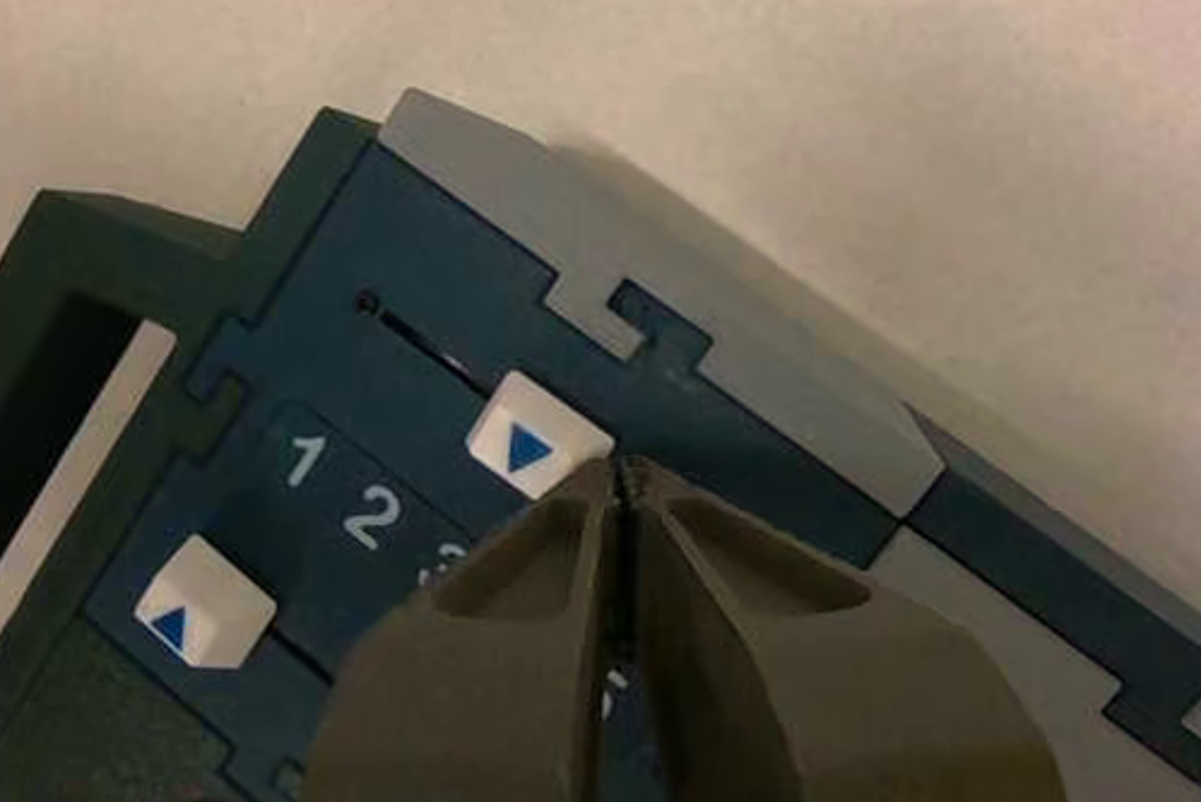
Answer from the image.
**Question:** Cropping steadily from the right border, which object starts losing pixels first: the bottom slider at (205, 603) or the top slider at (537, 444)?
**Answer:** the top slider

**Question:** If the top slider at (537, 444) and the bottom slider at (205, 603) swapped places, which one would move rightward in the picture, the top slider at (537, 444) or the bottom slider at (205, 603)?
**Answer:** the bottom slider

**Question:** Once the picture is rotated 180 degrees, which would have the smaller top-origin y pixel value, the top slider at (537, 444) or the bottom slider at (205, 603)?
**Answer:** the bottom slider

